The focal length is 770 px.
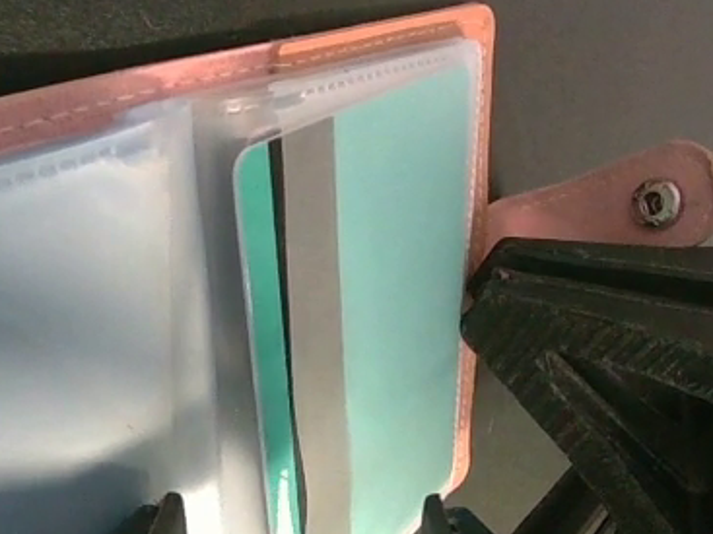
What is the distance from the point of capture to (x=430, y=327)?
5.29 inches

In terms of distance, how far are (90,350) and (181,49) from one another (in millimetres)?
35

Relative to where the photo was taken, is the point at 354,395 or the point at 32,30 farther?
the point at 354,395

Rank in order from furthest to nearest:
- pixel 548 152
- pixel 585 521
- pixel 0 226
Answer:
pixel 585 521
pixel 548 152
pixel 0 226

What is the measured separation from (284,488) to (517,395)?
5.5 cm

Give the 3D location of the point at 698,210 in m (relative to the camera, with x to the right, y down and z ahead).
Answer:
(0.060, -0.010, 0.139)

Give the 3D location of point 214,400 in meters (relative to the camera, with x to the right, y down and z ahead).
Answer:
(-0.018, 0.017, 0.095)

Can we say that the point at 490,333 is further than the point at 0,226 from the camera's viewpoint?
Yes

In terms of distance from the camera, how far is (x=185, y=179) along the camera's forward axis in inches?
3.20

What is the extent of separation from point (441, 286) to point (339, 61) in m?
0.047

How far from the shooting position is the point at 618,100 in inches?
8.08

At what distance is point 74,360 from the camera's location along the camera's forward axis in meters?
0.075

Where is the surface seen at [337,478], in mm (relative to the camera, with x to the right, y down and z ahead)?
(-3, 33, 120)

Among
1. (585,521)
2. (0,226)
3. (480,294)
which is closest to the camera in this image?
(0,226)

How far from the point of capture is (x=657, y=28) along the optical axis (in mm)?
216

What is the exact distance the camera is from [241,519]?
0.104 metres

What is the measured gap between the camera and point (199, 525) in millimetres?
98

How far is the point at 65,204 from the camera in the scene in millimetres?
71

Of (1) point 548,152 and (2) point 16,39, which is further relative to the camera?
(1) point 548,152

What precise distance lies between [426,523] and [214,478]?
0.028 metres

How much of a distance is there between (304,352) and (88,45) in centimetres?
4.9

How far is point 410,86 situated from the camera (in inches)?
4.42
